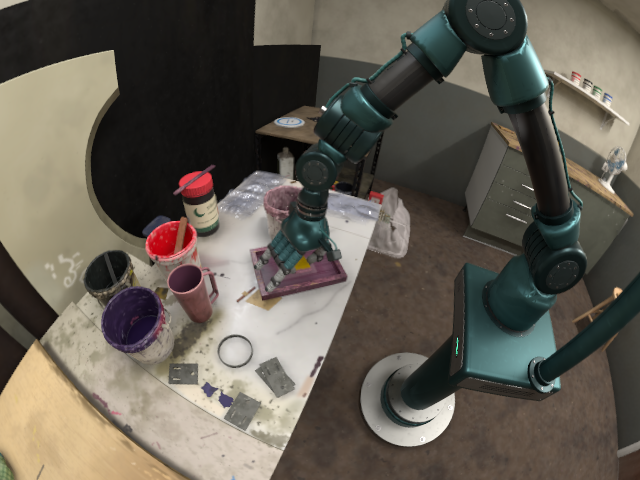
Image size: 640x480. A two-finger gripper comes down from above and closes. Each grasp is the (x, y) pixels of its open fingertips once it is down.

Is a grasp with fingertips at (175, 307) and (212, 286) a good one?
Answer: Yes

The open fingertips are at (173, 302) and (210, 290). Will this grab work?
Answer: Yes

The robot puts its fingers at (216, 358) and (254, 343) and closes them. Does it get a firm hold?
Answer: Yes

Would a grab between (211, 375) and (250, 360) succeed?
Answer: No

